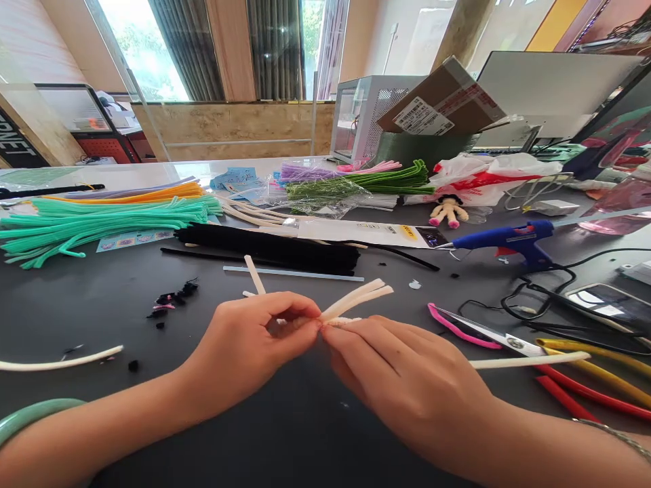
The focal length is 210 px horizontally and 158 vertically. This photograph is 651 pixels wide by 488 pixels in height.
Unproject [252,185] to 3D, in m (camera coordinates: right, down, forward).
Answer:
(-0.233, -0.252, 0.659)

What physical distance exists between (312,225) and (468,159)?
16.38 inches

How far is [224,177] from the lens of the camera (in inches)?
23.55

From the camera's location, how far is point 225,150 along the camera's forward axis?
6.810 feet

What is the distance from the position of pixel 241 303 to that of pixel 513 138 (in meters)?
1.310

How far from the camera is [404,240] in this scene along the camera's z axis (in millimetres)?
396

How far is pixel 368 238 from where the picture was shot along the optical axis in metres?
0.383

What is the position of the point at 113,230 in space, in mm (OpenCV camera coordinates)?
(-393, -33, 341)

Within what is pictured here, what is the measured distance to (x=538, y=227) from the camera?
0.317 metres

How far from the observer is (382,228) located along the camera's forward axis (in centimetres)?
42.1

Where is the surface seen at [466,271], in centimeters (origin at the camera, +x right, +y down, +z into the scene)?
(20.2, 5.3, 34.7)

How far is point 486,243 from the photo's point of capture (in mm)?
350

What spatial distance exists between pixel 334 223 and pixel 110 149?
377.0 centimetres

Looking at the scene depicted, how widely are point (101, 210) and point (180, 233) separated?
18.7 centimetres

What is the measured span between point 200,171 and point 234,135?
0.785 meters

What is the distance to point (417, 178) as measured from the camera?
51.2 cm

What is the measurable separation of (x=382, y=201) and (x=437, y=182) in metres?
0.137

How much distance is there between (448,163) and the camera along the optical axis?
1.773 feet
